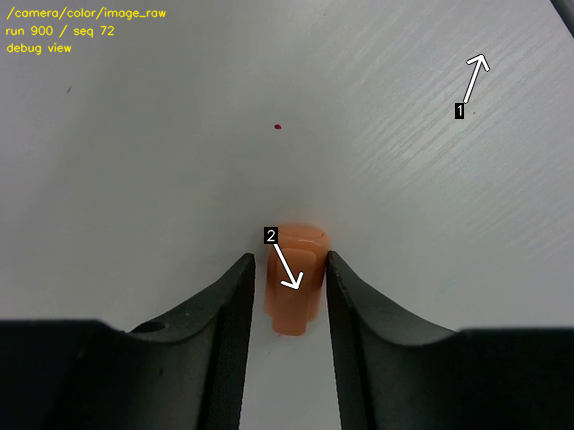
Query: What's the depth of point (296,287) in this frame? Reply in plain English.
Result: Somewhere near 137 mm.
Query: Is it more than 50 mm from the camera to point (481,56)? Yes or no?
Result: yes
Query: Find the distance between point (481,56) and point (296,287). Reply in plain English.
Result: approx 105 mm
